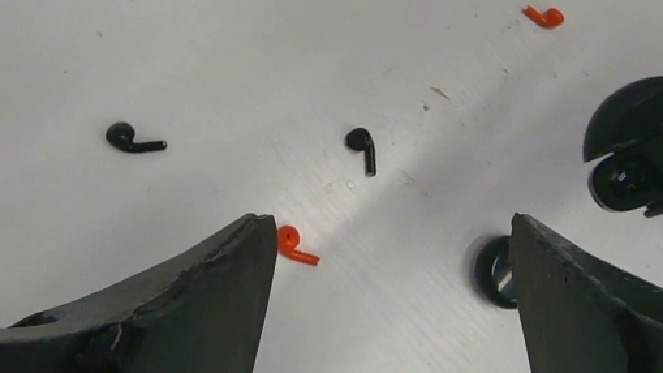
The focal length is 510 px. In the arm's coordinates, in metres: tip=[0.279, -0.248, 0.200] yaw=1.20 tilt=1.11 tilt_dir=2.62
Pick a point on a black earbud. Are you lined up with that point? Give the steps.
Black earbud: pixel (358, 140)
Where the gripper would land, going straight down: (306, 248)
Error right in the picture ≈ 0.029 m
Error up in the picture ≈ 0.070 m
Picture right, in the arm's axes = (cos(yaw), sin(yaw)) = (cos(1.20), sin(1.20)) = (0.362, 0.932)
Picture up, in the arm's axes = (-sin(yaw), cos(yaw)) = (-0.932, 0.362)
Move = error right * picture right + error up * picture up = 0.029 * (0.362, 0.932) + 0.070 * (-0.932, 0.362) = (-0.055, 0.052) m
Target = tip + move = (0.279, -0.248) + (-0.055, 0.052) = (0.224, -0.196) m
Length of the move = sqrt((-0.055)^2 + 0.052^2) = 0.076 m
Lined up (within 0.02 m)? 0.076 >= 0.02, so no
